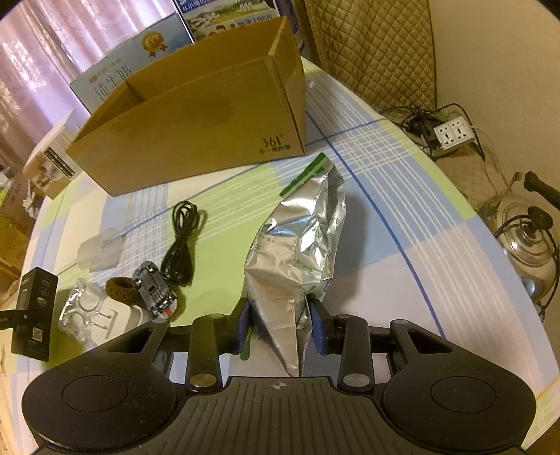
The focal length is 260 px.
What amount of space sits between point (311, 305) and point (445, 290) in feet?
0.43

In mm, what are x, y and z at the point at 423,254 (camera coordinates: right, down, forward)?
(122, 10, 198)

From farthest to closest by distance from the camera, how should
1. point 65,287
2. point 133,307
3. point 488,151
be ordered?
point 488,151
point 65,287
point 133,307

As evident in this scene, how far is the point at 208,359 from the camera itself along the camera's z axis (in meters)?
0.07

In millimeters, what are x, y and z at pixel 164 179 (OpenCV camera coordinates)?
(-166, -90, 344)

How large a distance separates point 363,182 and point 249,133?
0.13m

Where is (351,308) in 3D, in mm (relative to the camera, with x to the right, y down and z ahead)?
(56, 52, 196)

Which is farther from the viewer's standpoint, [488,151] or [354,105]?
[488,151]

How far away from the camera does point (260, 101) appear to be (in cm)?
23.2

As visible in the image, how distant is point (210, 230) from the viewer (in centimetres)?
28.1

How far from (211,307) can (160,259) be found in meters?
0.10

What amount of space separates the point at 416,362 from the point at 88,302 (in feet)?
1.06

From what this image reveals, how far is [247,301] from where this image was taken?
4.89 inches

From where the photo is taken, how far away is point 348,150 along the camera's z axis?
284mm

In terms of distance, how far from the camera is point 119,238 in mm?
320

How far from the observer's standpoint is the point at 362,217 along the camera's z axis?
0.23 meters

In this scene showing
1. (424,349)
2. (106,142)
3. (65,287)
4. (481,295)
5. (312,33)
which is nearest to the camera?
(424,349)

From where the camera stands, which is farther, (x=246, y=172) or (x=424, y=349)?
(x=246, y=172)

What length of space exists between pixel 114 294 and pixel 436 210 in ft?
1.09

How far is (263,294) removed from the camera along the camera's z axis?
0.406 feet

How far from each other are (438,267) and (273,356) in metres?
0.15

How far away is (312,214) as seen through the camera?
0.451 feet

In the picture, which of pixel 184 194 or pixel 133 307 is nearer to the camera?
pixel 133 307
